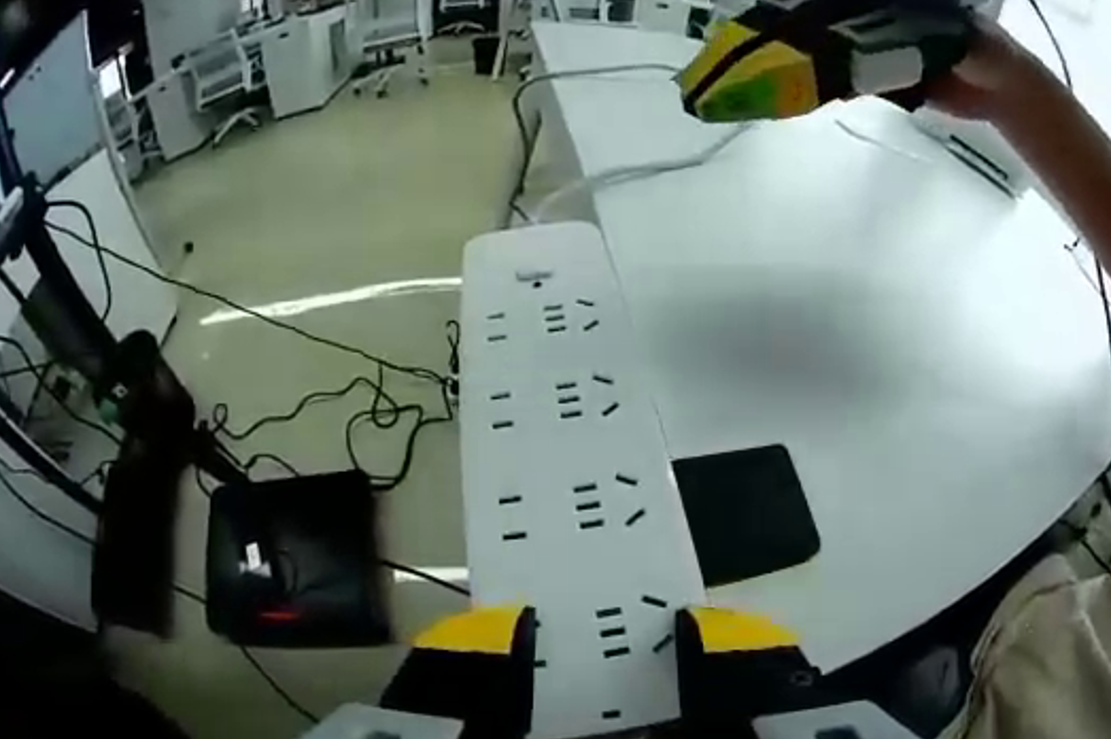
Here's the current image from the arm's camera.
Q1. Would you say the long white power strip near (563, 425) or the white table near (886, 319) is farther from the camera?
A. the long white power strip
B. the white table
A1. B.

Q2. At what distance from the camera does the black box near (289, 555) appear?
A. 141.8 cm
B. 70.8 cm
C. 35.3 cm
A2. B.

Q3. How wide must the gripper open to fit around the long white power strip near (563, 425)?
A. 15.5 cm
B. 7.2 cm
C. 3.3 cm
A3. B.

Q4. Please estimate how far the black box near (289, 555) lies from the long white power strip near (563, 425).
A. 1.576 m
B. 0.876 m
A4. B.

